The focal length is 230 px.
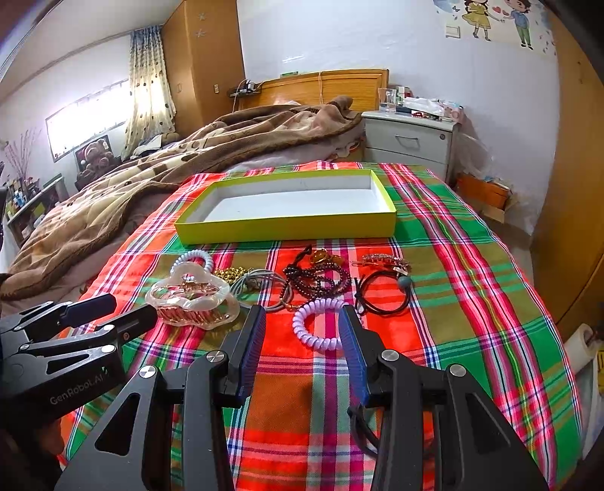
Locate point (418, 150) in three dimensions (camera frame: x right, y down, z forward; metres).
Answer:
(0.482, -0.424, 0.797)

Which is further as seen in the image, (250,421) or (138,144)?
(138,144)

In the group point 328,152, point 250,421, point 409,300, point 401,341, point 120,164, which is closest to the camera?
point 250,421

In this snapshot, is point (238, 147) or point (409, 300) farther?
point (238, 147)

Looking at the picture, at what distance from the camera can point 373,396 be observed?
6.4cm

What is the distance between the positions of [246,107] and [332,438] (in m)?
2.33

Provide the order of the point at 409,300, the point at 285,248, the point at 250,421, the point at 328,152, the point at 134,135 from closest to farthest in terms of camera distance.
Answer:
the point at 250,421, the point at 409,300, the point at 285,248, the point at 328,152, the point at 134,135

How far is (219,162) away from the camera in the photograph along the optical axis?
25.27 inches

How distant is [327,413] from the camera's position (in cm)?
12.2

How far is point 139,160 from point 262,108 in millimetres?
920

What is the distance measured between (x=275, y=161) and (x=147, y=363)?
0.68m

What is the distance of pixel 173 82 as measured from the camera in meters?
1.69

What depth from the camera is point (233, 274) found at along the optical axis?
23.5 centimetres

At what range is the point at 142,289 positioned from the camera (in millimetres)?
226

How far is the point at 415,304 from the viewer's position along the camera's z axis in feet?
0.61

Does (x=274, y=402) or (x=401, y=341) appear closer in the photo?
(x=274, y=402)

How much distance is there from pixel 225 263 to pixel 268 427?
18.1cm

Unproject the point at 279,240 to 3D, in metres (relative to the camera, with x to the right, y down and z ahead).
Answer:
(-0.025, -0.016, 0.277)

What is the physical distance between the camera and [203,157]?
2.086 ft

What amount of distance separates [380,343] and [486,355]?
0.13m

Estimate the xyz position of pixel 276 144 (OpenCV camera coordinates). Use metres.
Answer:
(-0.079, -0.365, 0.712)

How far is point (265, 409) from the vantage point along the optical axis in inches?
5.02

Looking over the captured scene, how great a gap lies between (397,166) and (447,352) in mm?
422
